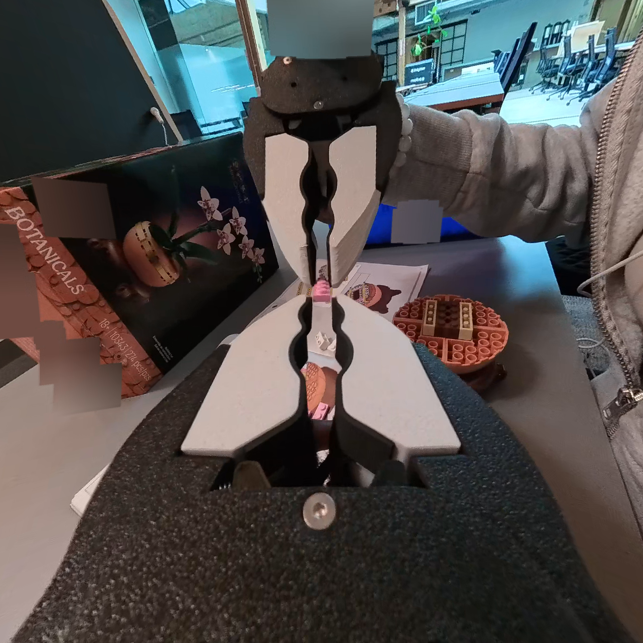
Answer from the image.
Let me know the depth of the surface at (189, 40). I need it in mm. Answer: That's 4096 mm.
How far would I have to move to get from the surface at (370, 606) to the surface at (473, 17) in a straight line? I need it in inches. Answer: Close to 300.2 in.
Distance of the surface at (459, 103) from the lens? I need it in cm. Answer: Depth: 138.0 cm.
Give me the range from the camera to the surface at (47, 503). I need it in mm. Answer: It's about 209 mm away.
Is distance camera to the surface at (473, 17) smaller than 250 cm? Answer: No.
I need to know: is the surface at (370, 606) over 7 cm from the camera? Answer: No.
